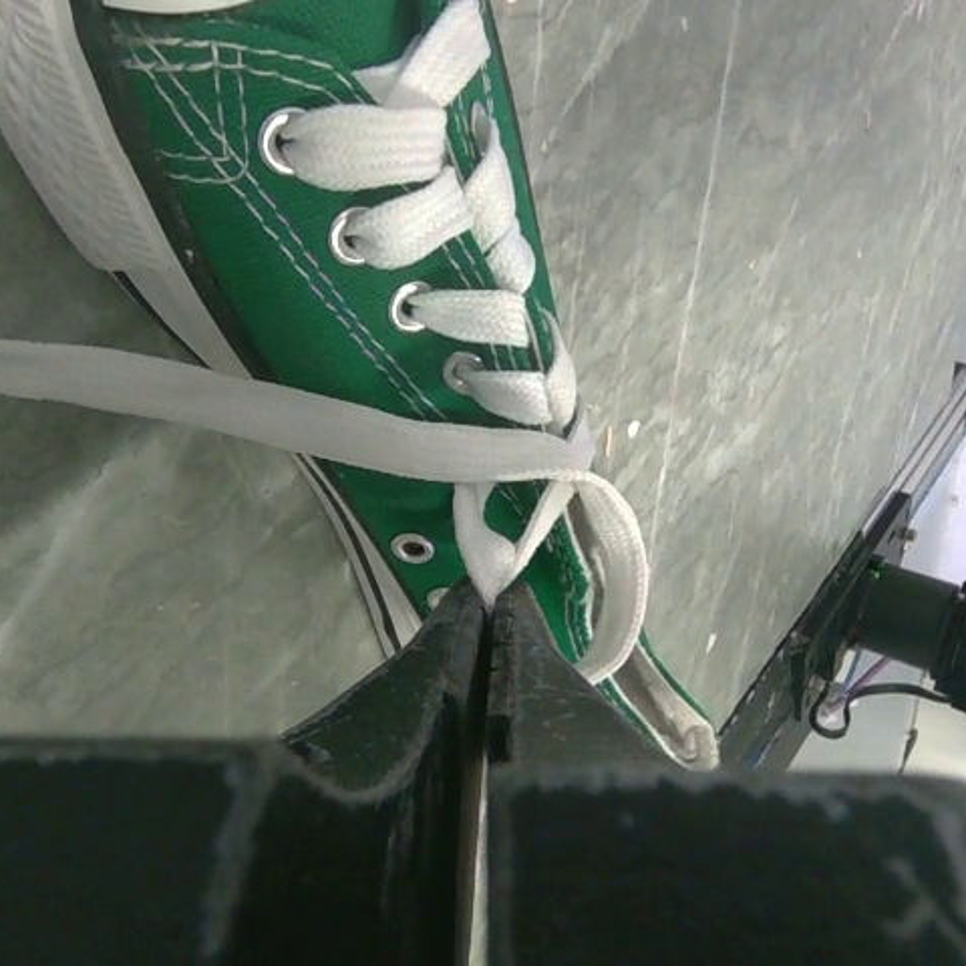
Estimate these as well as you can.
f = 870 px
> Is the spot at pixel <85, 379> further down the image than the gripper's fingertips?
No
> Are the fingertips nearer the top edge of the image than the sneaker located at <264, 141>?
No
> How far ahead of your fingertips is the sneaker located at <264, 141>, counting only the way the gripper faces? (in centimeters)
3.3 centimeters
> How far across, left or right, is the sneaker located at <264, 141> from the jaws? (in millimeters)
Left 32 millimeters
